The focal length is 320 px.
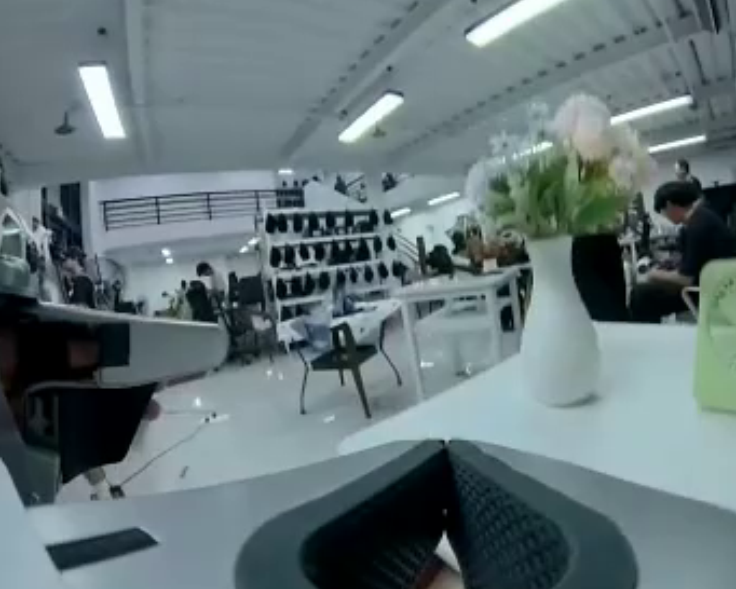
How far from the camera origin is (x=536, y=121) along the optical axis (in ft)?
1.035

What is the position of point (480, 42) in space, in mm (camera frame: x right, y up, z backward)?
(725, 1852, -1915)

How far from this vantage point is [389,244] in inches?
197.78

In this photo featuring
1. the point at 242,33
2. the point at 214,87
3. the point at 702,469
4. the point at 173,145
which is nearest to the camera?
the point at 702,469

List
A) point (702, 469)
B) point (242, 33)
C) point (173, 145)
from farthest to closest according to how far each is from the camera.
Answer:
point (173, 145) > point (242, 33) > point (702, 469)

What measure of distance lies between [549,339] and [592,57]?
375.4cm

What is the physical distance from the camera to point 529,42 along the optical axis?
230.5 cm

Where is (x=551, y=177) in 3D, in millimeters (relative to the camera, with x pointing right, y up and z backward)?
(198, 131, -309)

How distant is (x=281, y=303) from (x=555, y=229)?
414.3 cm

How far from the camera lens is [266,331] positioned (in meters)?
4.245

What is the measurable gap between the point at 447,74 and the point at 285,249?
2848 mm

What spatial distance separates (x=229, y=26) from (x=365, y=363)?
3.045 metres

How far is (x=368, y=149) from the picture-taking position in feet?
14.087

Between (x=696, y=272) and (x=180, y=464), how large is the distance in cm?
317.5

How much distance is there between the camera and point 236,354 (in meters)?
4.284

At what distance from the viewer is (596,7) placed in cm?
168.9

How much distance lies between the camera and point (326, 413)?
2206 mm

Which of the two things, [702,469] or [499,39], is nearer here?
[702,469]

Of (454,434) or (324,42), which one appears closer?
(454,434)

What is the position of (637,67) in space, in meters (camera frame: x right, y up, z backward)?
(2.828, 2.568, -2.350)

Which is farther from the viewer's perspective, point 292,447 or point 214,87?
point 214,87

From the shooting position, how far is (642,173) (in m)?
0.249

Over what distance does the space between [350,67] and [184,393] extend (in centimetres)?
352.6
